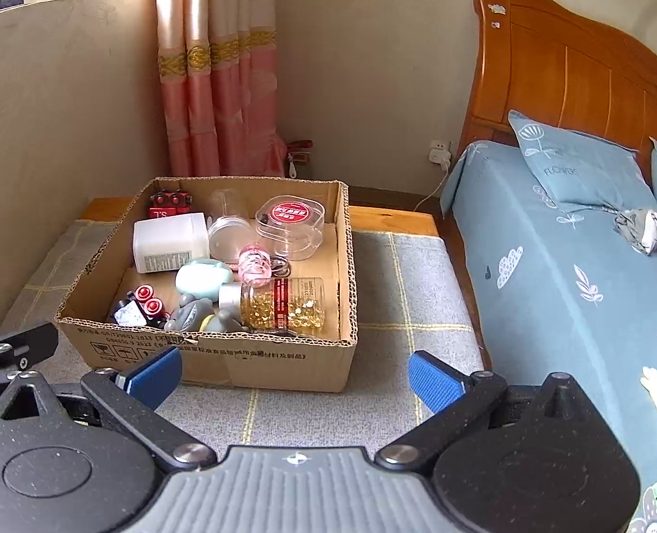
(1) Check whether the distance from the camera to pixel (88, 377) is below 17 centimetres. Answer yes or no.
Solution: yes
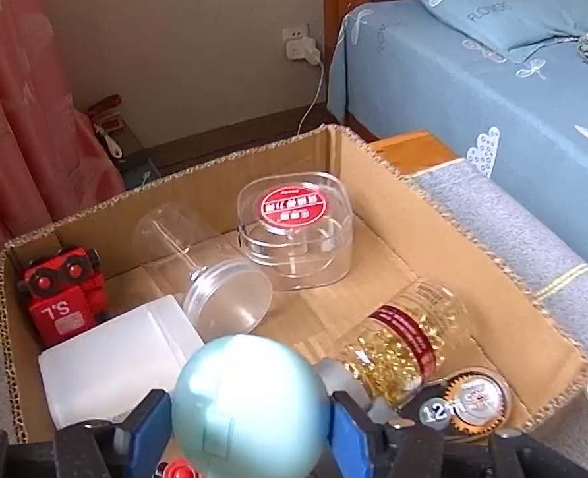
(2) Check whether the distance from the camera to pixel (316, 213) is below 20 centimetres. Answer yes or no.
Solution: no
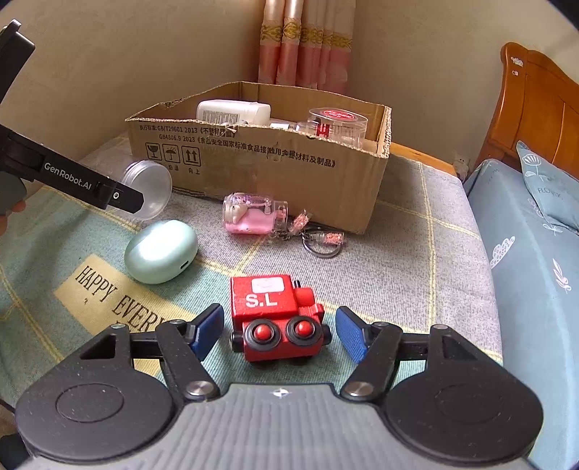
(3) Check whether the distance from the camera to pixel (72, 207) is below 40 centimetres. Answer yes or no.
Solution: yes
